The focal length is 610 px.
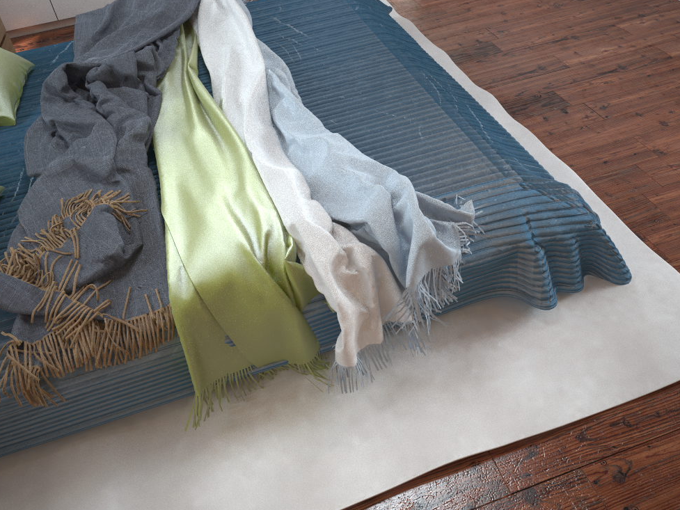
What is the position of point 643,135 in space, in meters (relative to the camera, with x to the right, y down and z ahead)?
(1.09, -0.43, 2.14)

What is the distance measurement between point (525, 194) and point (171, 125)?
3.52ft

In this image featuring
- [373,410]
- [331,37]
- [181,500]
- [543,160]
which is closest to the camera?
[181,500]

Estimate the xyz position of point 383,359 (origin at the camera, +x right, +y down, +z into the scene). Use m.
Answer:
(0.11, 0.25, 1.59)

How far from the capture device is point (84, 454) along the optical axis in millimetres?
1510

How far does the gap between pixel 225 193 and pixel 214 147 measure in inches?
9.6

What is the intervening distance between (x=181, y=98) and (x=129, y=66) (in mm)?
196

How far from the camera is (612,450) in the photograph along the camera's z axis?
1.40 metres

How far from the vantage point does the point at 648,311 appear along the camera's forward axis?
5.28 feet

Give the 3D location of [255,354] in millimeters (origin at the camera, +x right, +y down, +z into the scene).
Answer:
(-199, 230, 1503)

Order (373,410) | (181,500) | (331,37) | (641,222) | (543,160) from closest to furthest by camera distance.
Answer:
(181,500)
(373,410)
(641,222)
(543,160)
(331,37)

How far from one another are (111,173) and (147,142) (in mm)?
195

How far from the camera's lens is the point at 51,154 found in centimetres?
176

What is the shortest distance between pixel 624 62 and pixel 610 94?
285mm

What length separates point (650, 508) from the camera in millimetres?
1312

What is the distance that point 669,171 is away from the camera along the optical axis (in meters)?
2.00

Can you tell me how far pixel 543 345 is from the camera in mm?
1562

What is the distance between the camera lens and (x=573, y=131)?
7.25 feet

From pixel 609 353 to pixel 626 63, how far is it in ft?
5.02

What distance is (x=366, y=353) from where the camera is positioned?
4.80 ft

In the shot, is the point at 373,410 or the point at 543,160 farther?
the point at 543,160

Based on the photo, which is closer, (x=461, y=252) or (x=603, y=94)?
(x=461, y=252)

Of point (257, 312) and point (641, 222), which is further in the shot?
point (641, 222)
